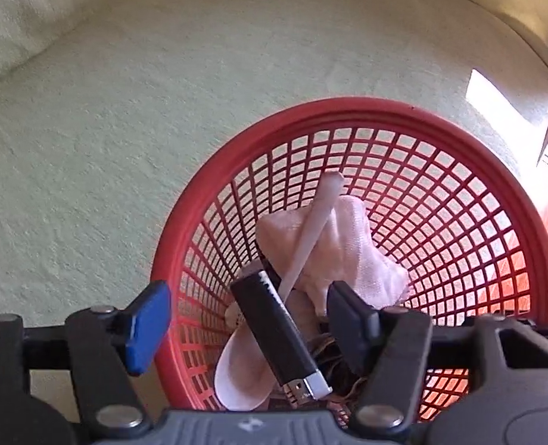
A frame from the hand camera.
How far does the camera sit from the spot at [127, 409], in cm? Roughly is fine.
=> That's 6 centimeters.
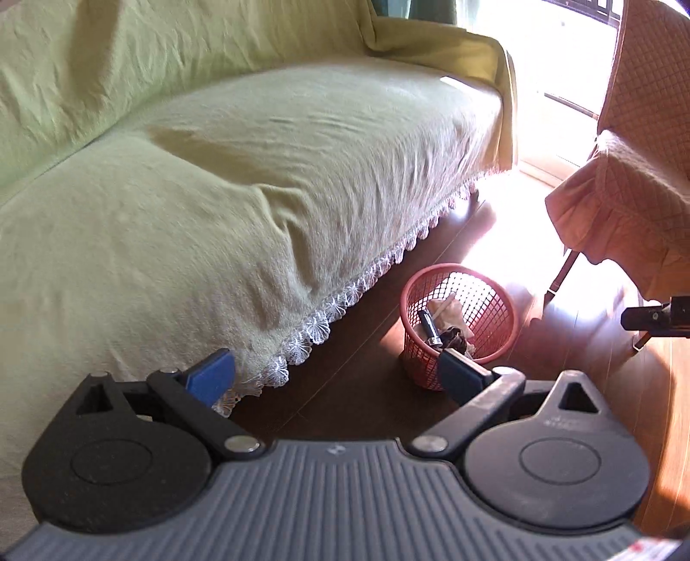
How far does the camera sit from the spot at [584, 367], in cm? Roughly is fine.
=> That's 63 centimeters.
